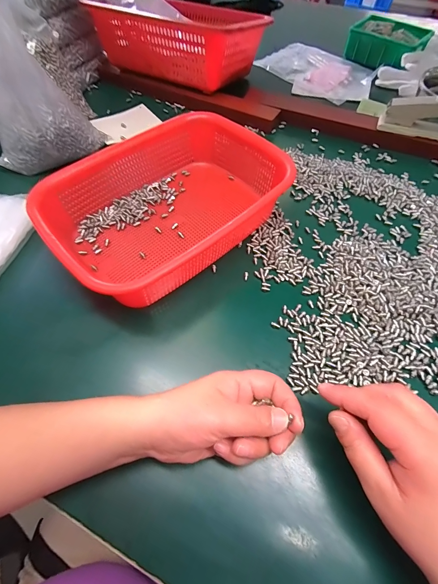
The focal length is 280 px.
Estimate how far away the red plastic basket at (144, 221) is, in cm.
35.7
